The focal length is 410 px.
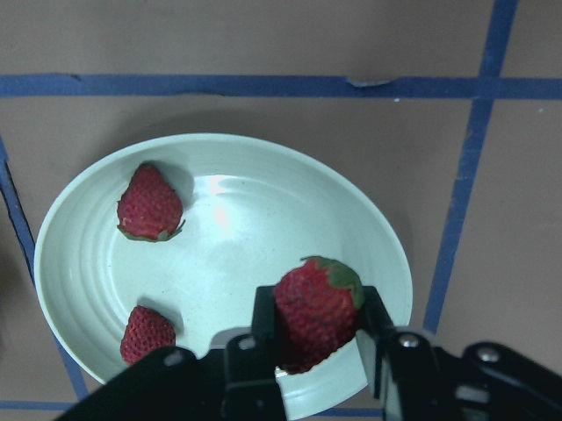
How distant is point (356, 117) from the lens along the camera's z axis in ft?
0.633

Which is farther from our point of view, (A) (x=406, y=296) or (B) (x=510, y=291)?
(B) (x=510, y=291)

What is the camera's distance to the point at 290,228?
0.215 metres

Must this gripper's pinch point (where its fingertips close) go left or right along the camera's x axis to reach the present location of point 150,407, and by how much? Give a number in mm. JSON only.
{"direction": "left", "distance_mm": 42}

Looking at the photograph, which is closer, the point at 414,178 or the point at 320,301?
the point at 320,301

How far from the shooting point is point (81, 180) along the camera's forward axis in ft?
0.597

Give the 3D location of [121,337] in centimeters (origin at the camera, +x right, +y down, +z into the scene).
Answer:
(-10.1, 7.8, 24.9)

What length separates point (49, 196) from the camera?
215mm

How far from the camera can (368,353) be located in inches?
5.01

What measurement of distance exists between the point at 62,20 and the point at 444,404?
19.7cm

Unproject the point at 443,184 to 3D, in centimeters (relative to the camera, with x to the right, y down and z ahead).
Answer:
(7.9, -1.3, 21.0)

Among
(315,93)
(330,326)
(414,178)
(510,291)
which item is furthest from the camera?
(510,291)

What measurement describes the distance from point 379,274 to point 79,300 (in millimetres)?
166

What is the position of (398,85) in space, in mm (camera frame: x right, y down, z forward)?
(50, -56, 186)

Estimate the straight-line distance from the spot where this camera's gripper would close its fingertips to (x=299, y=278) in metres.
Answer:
0.035

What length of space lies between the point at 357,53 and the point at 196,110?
3.05 inches

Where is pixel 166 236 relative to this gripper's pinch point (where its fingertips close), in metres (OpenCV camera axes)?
(-0.069, -0.026, 0.034)

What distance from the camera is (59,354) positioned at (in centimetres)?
27.5

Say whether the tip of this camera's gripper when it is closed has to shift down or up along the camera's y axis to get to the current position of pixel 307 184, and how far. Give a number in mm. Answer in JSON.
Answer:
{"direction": "up", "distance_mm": 50}

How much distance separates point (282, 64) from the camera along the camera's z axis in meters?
0.182

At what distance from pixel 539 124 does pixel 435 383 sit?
0.159 meters

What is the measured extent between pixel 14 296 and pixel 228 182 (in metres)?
0.161

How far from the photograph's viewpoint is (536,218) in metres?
0.219

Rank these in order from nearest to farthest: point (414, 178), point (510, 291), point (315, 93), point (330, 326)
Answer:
1. point (330, 326)
2. point (315, 93)
3. point (414, 178)
4. point (510, 291)

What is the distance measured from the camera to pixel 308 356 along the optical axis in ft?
0.411

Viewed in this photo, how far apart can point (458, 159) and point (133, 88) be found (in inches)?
6.25

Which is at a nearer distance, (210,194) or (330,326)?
(330,326)
